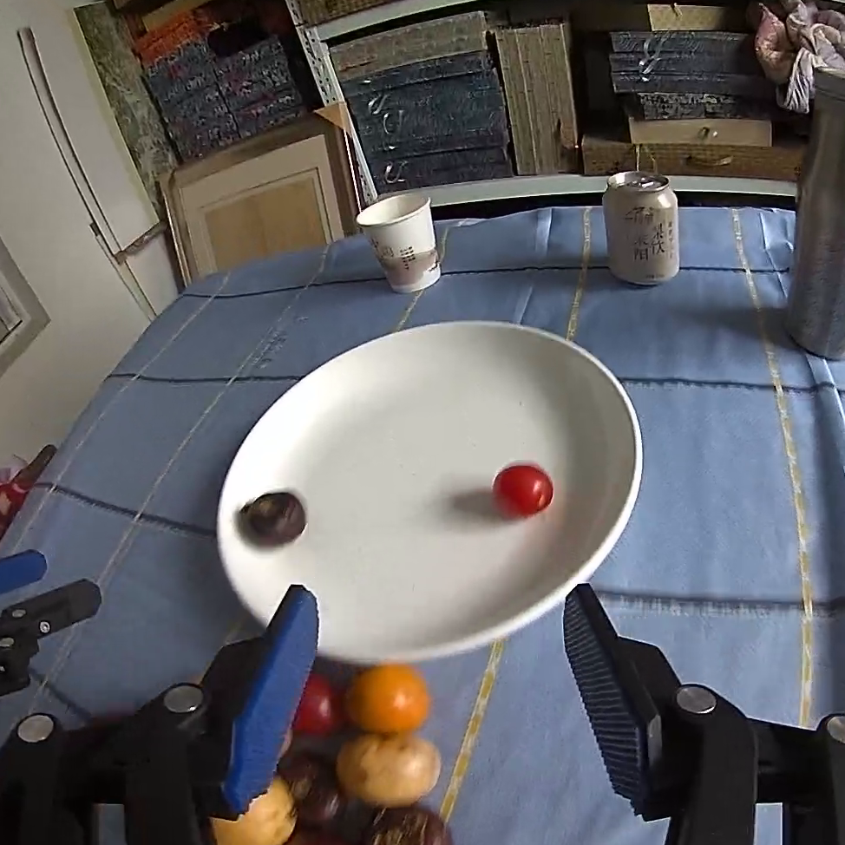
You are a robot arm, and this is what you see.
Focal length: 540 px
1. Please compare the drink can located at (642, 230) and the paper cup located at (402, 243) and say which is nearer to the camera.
The drink can
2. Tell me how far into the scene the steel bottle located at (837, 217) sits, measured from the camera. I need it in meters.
0.252 m
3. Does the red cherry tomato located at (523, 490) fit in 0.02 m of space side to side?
Nope
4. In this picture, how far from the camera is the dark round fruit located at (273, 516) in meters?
0.305 m
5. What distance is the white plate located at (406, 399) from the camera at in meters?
0.383 m
